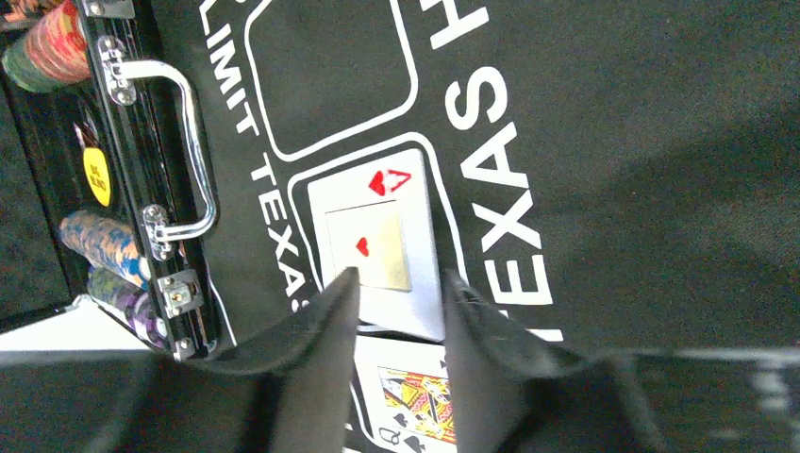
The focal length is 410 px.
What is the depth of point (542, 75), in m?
0.117
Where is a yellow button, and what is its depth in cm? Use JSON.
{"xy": [95, 167], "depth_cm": 34.0}
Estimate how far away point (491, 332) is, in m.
0.085
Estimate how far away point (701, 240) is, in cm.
10.3
